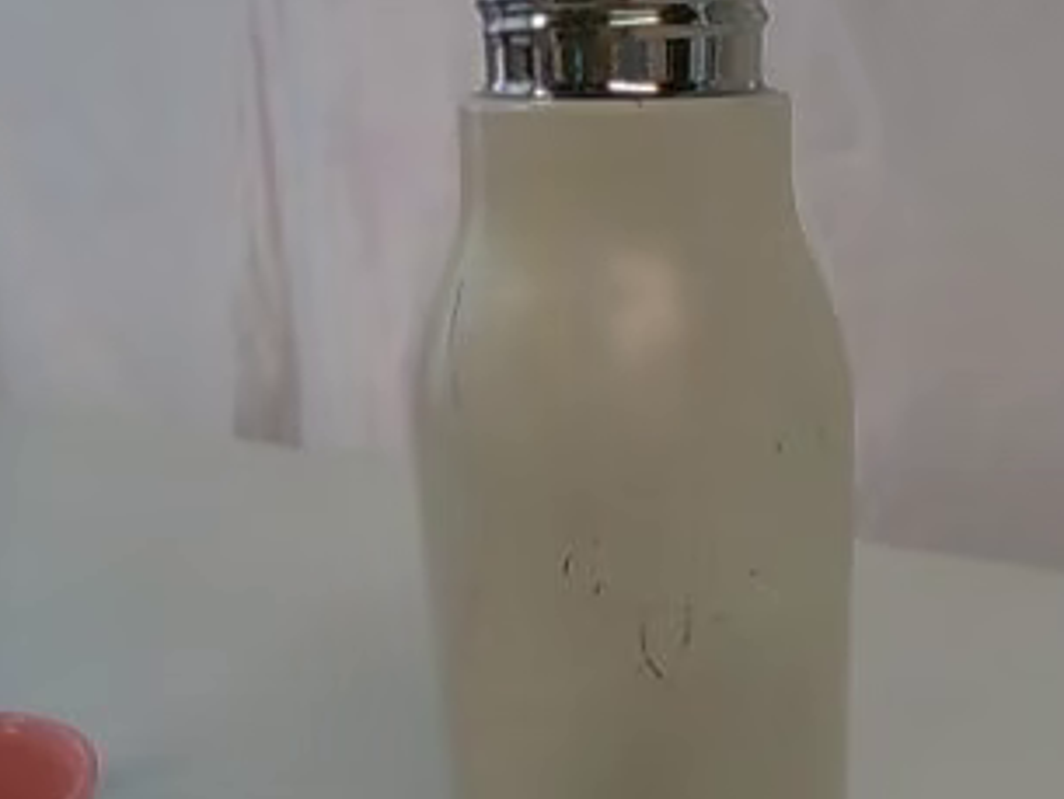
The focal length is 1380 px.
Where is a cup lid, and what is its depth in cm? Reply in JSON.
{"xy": [619, 12], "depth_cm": 16.4}
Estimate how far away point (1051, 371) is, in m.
0.593
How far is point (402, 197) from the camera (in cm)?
73.9
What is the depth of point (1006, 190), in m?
0.580
